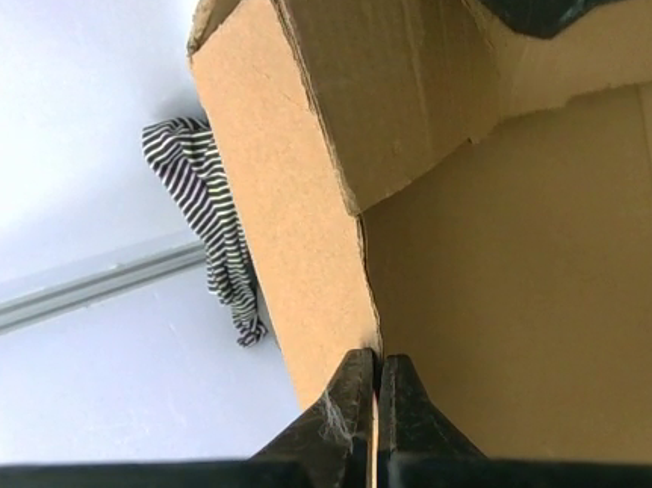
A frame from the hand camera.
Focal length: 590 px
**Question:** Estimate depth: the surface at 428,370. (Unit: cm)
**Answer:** 19.2cm.

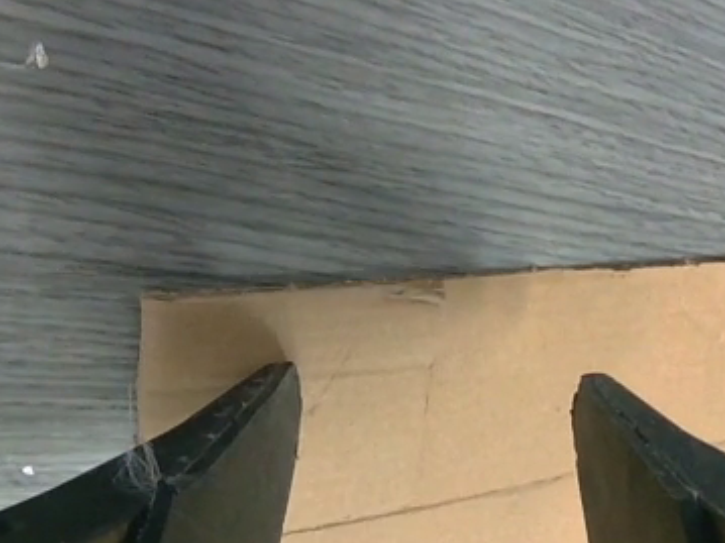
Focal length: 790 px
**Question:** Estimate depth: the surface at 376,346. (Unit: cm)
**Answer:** 16.0cm.

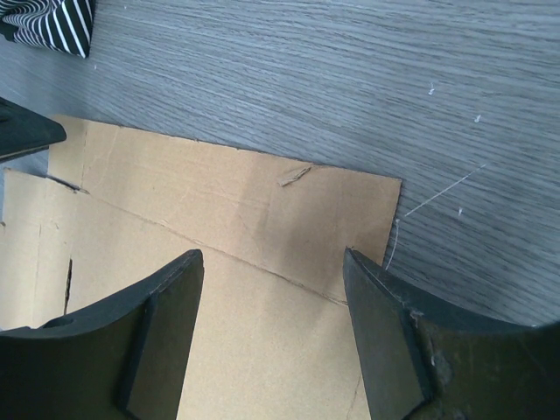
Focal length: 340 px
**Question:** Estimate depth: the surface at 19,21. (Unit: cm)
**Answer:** 29.4cm.

